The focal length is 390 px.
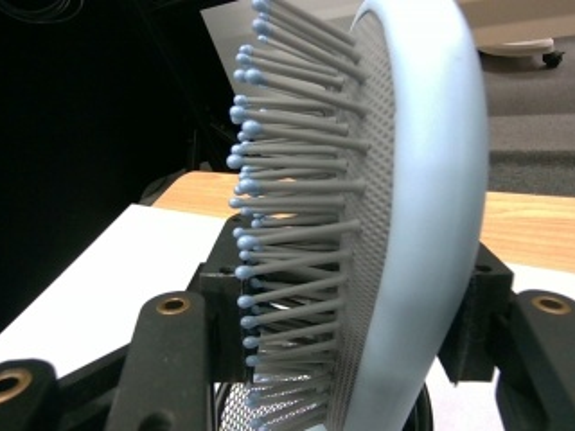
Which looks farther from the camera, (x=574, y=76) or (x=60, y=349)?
(x=574, y=76)

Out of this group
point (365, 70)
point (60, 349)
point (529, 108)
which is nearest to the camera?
point (365, 70)

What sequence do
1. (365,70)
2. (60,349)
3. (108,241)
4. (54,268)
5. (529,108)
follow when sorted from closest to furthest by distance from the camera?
(365,70) < (60,349) < (108,241) < (54,268) < (529,108)

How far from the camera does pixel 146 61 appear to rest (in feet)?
4.461

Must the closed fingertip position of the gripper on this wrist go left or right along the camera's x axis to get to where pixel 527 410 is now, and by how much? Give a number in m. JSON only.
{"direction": "right", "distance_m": 0.029}

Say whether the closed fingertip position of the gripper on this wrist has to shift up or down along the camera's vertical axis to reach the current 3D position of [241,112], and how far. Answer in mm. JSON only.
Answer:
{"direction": "up", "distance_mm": 30}

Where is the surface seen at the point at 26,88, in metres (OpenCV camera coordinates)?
(-0.736, -0.358, 1.120)

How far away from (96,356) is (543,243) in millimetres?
390

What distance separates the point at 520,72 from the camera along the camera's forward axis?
5.019ft

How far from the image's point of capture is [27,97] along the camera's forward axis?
1.125 metres

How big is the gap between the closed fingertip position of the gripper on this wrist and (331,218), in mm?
30

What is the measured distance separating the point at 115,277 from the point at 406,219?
42.3 cm

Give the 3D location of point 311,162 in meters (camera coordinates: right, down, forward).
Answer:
(0.005, -0.011, 0.082)

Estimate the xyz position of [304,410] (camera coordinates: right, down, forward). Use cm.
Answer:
(0.4, 4.5, 9.0)

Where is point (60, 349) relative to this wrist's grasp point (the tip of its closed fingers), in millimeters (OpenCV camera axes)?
(-227, 118, 261)

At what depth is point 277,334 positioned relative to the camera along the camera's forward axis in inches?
3.17

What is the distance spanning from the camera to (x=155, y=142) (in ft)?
4.792

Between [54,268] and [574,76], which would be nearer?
[54,268]

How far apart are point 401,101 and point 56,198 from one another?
137.0 centimetres

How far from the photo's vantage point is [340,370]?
82 mm

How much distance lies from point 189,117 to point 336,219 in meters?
1.403

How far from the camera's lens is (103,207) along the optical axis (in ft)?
4.437

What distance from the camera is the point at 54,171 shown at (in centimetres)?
120.7

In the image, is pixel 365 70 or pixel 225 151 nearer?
pixel 365 70

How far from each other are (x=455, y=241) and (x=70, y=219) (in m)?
1.404

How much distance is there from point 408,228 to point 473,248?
0.012 m

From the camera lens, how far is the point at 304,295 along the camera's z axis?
81mm
